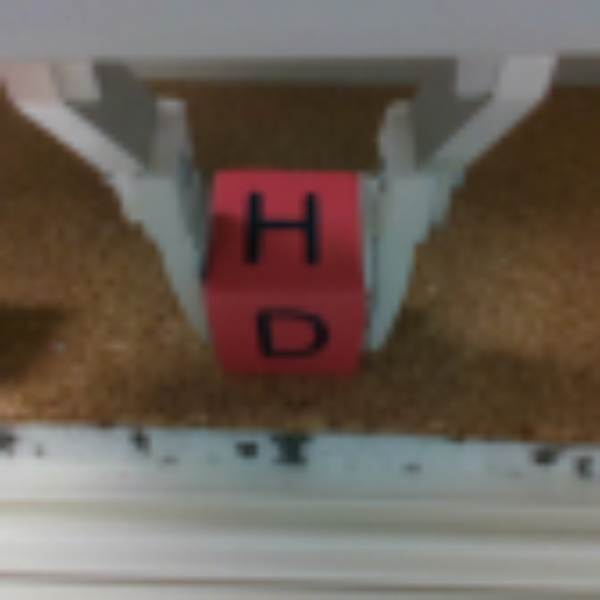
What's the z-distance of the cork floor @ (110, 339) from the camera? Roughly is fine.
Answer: 7in.
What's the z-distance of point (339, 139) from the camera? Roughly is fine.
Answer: 13in.
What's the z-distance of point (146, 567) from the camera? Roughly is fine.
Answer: 6in.
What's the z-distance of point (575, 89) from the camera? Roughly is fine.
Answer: 16in.
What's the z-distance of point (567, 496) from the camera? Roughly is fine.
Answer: 6in.
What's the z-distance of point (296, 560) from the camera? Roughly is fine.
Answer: 6in.
